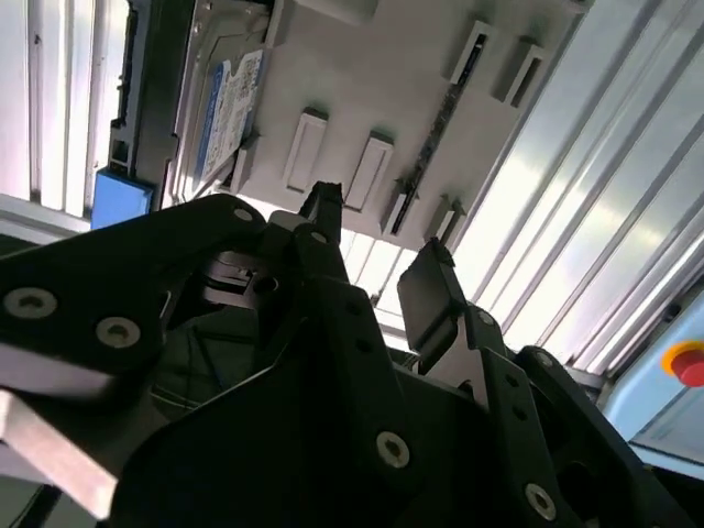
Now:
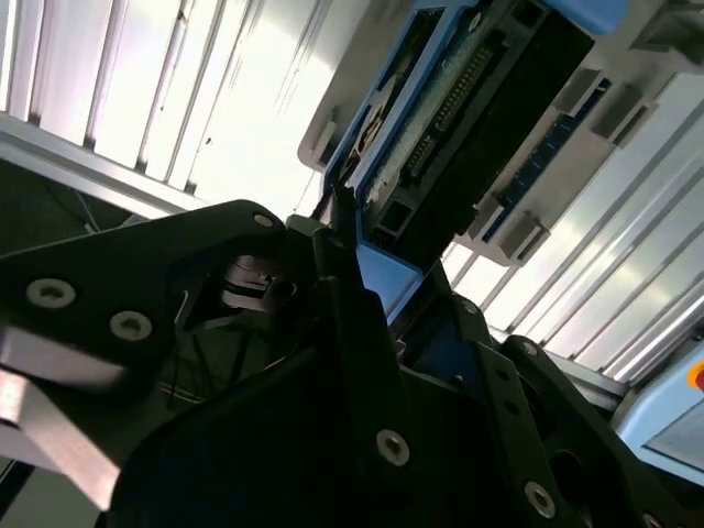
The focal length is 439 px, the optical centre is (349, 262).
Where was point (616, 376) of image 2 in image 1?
[590, 368]
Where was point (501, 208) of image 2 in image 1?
[403, 196]
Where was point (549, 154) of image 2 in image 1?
[441, 128]
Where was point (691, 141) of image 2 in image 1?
[617, 92]
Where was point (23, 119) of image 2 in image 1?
out of view
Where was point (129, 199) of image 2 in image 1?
[32, 232]
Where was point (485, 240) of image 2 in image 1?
[394, 232]
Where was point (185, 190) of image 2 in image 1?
[83, 217]
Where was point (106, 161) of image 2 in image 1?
[2, 196]
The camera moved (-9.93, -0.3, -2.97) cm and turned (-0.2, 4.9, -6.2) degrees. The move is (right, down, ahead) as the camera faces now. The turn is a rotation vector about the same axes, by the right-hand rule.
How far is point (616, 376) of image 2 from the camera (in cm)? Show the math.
In image 1: (590, 368)
Lens distortion: small
With the camera's turn undone = (590, 368) rotated by (0.2, -4.9, 6.2) degrees = (531, 385)
Shift in x = 531 - 616 = -85 px
Pixels from centre = 531 - 349 = 182 px
Depth = (focal length · move right - pixels from centre · move ahead) / shift = (439 · (-9.93) - 182 · (-2.97)) / (-85) = (-4359.27 - (-540.54)) / (-85) = -3818.73 / (-85) = 44.9 cm
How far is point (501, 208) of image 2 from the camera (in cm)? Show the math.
In image 1: (403, 196)
Lens distortion: small
With the camera's turn undone = (403, 196) rotated by (0.2, -4.9, 6.2) degrees = (372, 199)
Shift in x = 372 - 501 = -129 px
Pixels from centre = 372 - 349 = 23 px
Depth = (focal length · move right - pixels from centre · move ahead) / shift = (439 · (-9.93) - 23 · (-2.97)) / (-129) = (-4359.27 - (-68.31)) / (-129) = -4290.96 / (-129) = 33.3 cm
